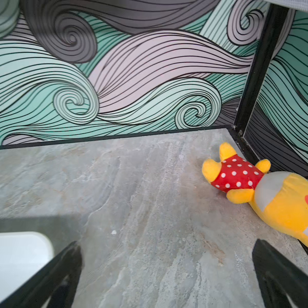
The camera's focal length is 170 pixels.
Is the yellow plush toy at (273,196) right of the gripper or left of it?
Right
How much farther forward along the tool axis is the yellow plush toy at (273,196) than the fingertips?
158 mm
